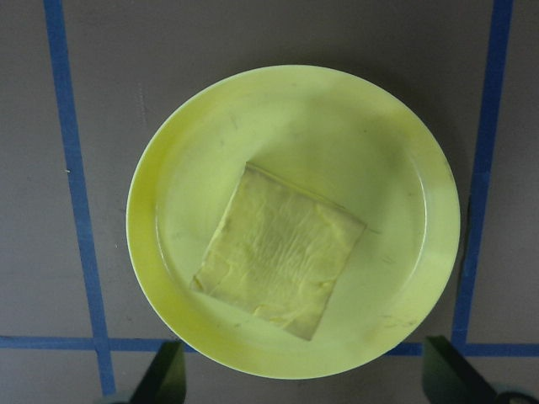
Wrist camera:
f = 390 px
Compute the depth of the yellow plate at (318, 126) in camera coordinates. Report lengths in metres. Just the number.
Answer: 0.219
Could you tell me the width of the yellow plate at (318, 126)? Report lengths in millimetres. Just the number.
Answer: 189
